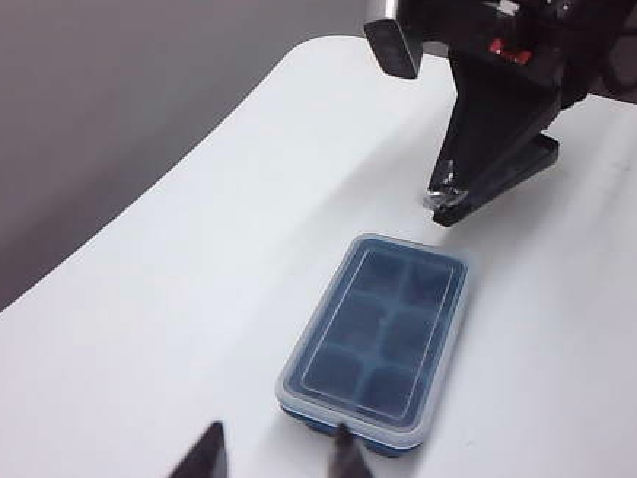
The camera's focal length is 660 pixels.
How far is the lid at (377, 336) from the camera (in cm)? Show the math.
Physical size ≈ 6.7 cm
Opposite edges: (314, 314), (445, 360)
Apparent size = √((445 − 314)² + (360 − 314)²) = 139 px
Depth = focal length × physical size / apparent size = 660 × 6.7 / 139 = 31.8 cm
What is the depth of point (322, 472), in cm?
29.3
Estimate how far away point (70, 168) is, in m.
0.736
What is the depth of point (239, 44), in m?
0.914
